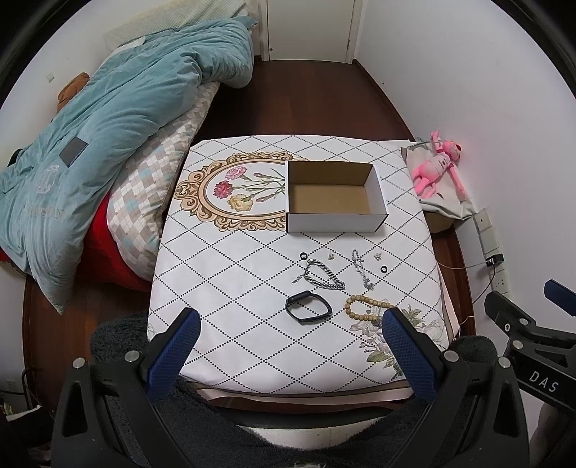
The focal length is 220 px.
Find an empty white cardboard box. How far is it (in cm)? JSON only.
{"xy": [336, 216], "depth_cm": 35.7}
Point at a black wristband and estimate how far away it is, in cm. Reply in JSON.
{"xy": [307, 311], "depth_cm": 35.8}
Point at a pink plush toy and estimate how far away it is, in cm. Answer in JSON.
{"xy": [437, 165], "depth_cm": 74.5}
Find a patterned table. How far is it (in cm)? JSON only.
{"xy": [234, 287], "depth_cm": 37.1}
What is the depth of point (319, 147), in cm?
50.6
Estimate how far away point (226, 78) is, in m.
0.746
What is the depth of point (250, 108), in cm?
126.0
